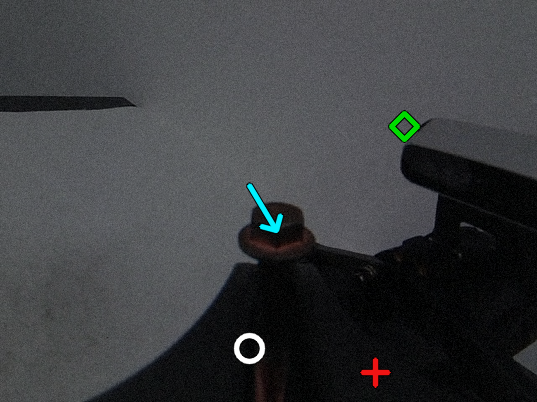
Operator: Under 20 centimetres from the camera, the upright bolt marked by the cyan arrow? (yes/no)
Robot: Yes
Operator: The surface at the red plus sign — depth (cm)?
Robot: 6.7 centimetres
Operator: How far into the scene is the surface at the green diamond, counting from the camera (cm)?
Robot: 68.6 centimetres
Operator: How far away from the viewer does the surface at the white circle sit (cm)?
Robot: 9.2 centimetres
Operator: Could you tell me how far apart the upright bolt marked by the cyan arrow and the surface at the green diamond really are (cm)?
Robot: 63.7 centimetres
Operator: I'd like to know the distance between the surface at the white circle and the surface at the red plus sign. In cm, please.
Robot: 3.4 centimetres
